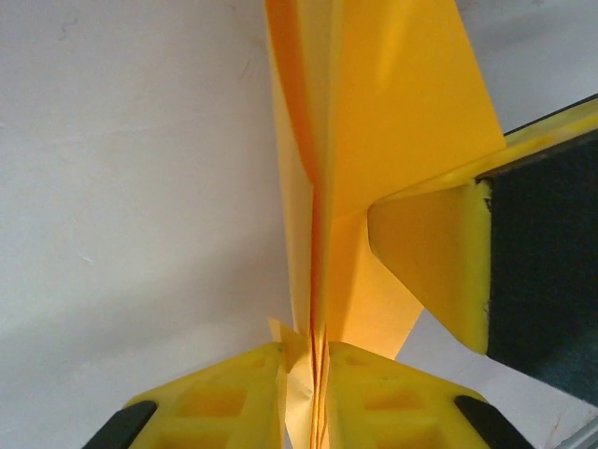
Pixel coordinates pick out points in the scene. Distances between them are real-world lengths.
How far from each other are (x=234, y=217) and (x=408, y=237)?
50 mm

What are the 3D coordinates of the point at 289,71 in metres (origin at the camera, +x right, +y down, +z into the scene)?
(-0.003, -0.043, 0.103)

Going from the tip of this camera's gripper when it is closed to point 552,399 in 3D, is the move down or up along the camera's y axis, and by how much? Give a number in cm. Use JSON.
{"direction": "down", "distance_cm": 5.8}

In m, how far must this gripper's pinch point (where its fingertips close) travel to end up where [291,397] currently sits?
0.02

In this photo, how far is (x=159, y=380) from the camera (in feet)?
0.36

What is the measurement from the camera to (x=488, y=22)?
12.6 cm

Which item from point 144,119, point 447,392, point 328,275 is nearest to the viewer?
point 447,392

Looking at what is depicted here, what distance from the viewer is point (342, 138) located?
0.377 feet

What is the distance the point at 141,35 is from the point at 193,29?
0.01 m

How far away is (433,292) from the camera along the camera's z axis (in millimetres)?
78

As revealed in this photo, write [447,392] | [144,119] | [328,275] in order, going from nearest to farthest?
[447,392], [144,119], [328,275]

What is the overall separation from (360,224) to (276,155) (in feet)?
0.12

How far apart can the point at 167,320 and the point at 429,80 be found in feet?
0.37

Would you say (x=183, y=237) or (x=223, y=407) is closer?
(x=223, y=407)

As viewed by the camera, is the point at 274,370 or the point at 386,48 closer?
the point at 274,370

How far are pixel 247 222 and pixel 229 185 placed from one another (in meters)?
0.01

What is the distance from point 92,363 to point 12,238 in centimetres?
4.0

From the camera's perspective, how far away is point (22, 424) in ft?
0.33

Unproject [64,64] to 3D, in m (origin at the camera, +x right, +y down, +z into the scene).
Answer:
(-0.055, -0.037, 0.085)

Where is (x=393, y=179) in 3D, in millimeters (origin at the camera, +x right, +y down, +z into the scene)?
(32, -15, 125)

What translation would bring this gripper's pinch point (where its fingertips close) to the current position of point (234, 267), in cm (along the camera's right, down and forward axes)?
(-2.1, -2.2, 1.8)

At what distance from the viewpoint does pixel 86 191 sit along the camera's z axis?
0.304 ft

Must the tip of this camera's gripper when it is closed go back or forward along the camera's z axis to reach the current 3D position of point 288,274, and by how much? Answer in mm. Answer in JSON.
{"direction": "forward", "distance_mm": 25}

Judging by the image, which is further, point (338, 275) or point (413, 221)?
point (338, 275)

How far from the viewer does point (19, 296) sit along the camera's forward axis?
9.2cm

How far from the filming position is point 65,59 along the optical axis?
0.09 metres

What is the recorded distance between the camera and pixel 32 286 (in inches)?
3.65
